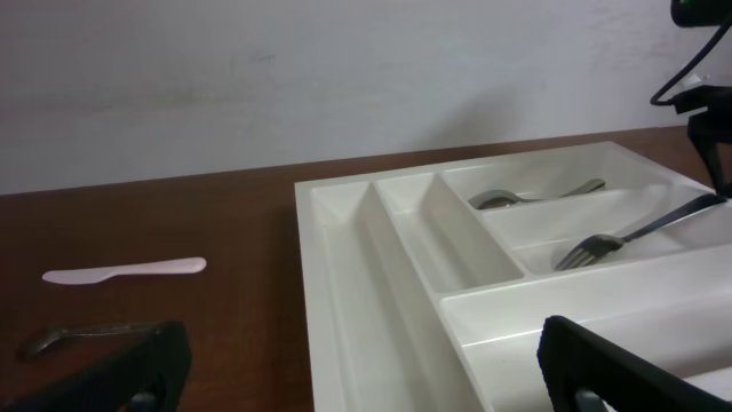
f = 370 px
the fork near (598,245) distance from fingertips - 370 millimeters
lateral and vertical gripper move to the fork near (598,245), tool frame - Right 238 millimeters; down 130 millimeters
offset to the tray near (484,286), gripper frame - Right 88 millimeters; down 103 millimeters; forward 152 millimeters
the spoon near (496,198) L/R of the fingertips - Right
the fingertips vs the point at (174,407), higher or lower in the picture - Higher
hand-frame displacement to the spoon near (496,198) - Right 162 millimeters; down 123 millimeters; forward 351 millimeters
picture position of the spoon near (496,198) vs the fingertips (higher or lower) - Higher
